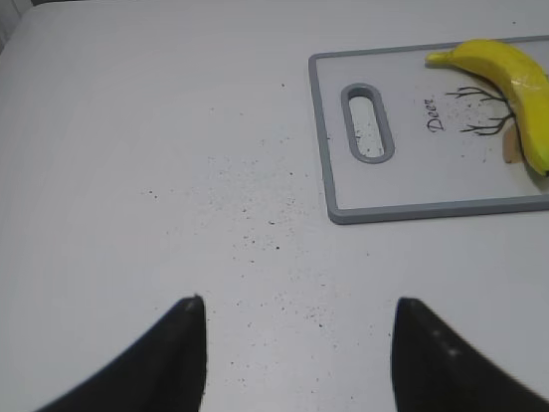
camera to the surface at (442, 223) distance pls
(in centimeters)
39.8

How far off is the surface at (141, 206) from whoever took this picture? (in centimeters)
43.1

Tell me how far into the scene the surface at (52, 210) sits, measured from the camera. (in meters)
0.436

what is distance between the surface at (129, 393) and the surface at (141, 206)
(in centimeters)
36.7

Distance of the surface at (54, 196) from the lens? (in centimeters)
44.5

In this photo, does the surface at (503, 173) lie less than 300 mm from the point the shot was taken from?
No

